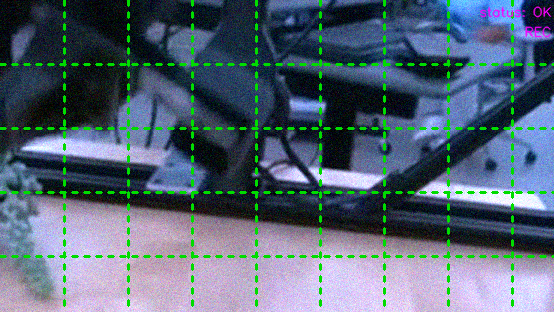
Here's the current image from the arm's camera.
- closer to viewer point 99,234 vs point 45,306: point 45,306
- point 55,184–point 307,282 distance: 292mm
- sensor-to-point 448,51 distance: 1096mm
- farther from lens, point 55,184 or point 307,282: point 55,184
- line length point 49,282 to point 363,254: 271mm
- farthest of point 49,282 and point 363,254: point 363,254
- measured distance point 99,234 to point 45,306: 129mm
